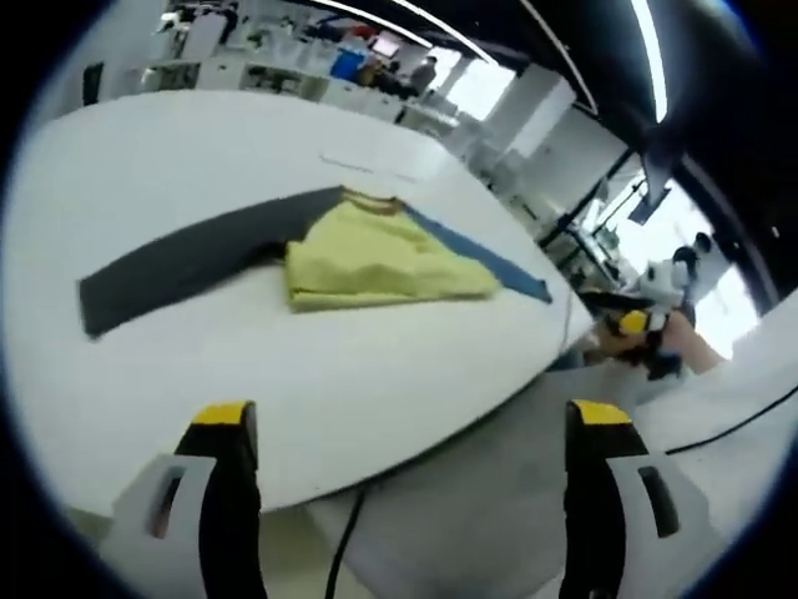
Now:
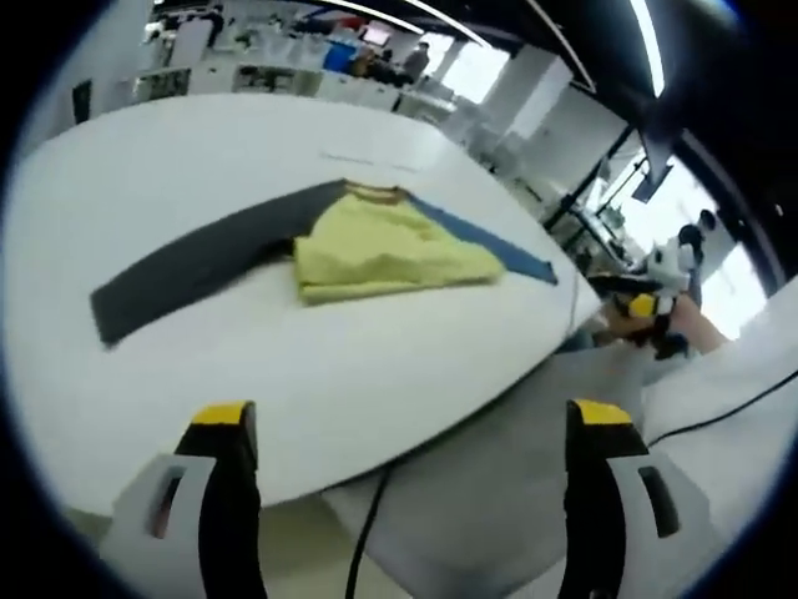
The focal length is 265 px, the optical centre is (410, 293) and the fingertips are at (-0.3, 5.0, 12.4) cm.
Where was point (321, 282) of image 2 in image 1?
[313, 290]
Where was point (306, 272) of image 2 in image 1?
[298, 277]
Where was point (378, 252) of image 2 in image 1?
[373, 262]
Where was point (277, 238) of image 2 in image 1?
[270, 241]
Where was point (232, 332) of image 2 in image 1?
[219, 333]
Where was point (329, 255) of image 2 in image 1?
[323, 261]
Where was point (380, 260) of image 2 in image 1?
[375, 270]
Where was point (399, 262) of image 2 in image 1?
[393, 274]
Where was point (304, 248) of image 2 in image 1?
[298, 254]
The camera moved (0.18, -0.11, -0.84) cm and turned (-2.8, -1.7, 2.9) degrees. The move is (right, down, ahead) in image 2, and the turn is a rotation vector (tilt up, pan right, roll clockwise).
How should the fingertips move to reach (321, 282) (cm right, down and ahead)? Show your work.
In image 1: (313, 290)
Lens distortion: small
Without the rotation = (313, 290) rotated by (2.8, 1.7, -2.9) degrees = (321, 282)
Shift in x = 321 − 321 = 0 px, too small to triangulate
Depth ≈ 28.8 cm
Right of the camera ≈ -10.1 cm
Down from the camera ≈ -1.2 cm
From the fingertips = (right, down, depth) − fingertips = (-10.1, -1.2, 28.8) − (-0.3, 5.0, 12.4) = (-9.8, -6.2, 16.4) cm
Between the fingers? no
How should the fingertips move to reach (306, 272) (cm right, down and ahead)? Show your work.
In image 1: (298, 277)
Lens distortion: small
Without the rotation = (298, 277) rotated by (2.8, 1.7, -2.9) degrees = (306, 270)
Shift in y = 270 − 272 = -2 px, too small to triangulate
Depth ≈ 27.6 cm
Right of the camera ≈ -11.5 cm
Down from the camera ≈ -2.3 cm
From the fingertips = (right, down, depth) − fingertips = (-11.5, -2.3, 27.6) − (-0.3, 5.0, 12.4) = (-11.2, -7.3, 15.2) cm
Between the fingers? no
